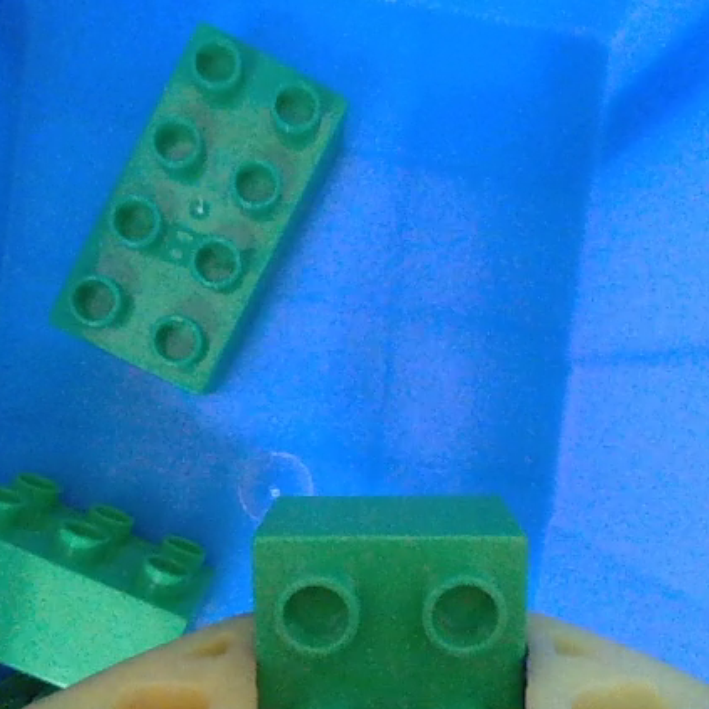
- After a horizontal mirror of the image, is the long green lego @ 240,138 found to the right or left of the green brick @ 389,599?
- Right
- Scanning the photo bottom row first and moving up, which gets encountered earlier, the green brick @ 389,599 or the long green lego @ 240,138?
- The green brick
- Rebuilding this photo as paper cutout layers, should the long green lego @ 240,138 be placed in front of the green brick @ 389,599?
- No
- Sweeping a vertical line from the image's left edge toward its right, would it reach the long green lego @ 240,138 before the green brick @ 389,599?
- Yes
- If this picture were projected onto a screen, which side would the blue bin @ 597,280 be on for the audience in front: right or left?
- Right
